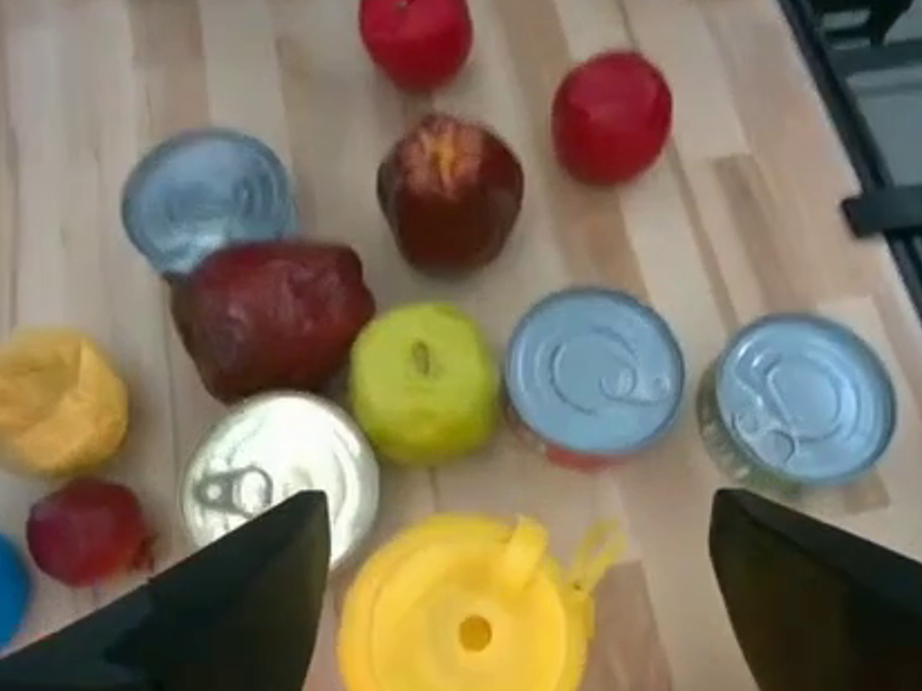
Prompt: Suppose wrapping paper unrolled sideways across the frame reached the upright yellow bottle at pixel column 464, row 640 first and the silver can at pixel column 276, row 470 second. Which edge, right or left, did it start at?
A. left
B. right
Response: B

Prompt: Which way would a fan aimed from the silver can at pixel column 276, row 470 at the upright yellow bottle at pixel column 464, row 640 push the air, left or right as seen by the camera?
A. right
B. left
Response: A

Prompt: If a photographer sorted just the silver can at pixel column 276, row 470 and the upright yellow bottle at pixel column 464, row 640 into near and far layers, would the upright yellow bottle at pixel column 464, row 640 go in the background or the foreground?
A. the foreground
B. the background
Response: A

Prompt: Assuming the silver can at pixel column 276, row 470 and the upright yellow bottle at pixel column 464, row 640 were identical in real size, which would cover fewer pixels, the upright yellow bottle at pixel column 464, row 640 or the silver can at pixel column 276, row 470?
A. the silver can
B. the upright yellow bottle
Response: A

